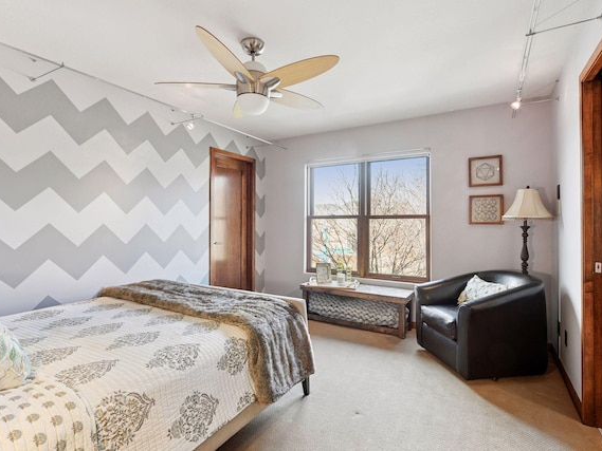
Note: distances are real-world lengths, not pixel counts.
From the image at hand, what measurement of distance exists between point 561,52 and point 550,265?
194cm

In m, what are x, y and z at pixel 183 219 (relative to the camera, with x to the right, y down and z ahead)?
(-1.37, -0.07, 3.74)

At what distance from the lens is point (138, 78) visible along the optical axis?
2.87 metres

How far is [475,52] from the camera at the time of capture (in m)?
2.34

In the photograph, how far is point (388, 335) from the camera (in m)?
3.55

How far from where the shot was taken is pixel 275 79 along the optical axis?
78.0 inches

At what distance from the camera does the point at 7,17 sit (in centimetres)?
204

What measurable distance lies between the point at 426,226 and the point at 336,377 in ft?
7.02

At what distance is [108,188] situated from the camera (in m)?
3.04

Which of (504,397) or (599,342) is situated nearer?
(599,342)

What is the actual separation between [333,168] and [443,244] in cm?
180

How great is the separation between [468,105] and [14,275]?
441 cm

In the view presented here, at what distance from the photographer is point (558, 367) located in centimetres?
269

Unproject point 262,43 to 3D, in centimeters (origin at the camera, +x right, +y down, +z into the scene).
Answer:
(-27, -129, 225)

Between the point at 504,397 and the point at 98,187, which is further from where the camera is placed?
the point at 98,187

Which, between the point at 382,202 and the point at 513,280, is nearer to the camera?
the point at 513,280

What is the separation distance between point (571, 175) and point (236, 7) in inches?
101

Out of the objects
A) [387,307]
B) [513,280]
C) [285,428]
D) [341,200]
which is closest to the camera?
[285,428]

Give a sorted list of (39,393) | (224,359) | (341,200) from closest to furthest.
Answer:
(39,393)
(224,359)
(341,200)

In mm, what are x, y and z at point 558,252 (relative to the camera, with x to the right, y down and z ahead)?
(2365, 253, 2842)

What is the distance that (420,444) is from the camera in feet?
5.92

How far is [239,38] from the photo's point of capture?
2.21 meters

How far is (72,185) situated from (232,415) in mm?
2374
